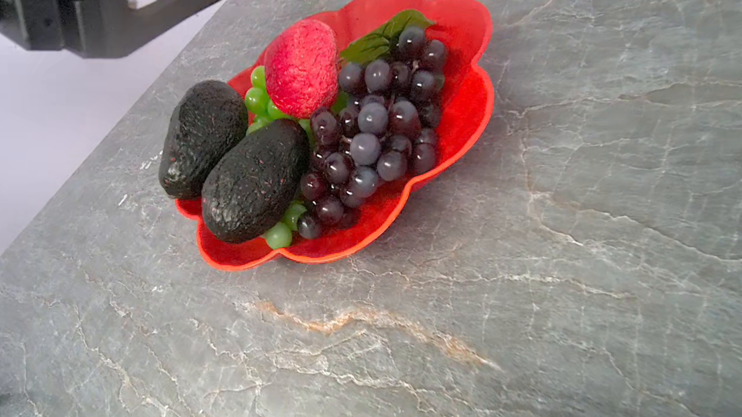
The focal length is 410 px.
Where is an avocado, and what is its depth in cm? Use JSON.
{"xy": [210, 116], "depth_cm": 30.4}
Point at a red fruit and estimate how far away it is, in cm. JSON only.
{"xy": [303, 51], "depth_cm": 27.5}
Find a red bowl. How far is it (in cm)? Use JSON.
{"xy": [460, 18], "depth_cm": 28.1}
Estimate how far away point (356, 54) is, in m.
0.280
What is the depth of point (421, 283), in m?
0.253
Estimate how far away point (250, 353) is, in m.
0.286
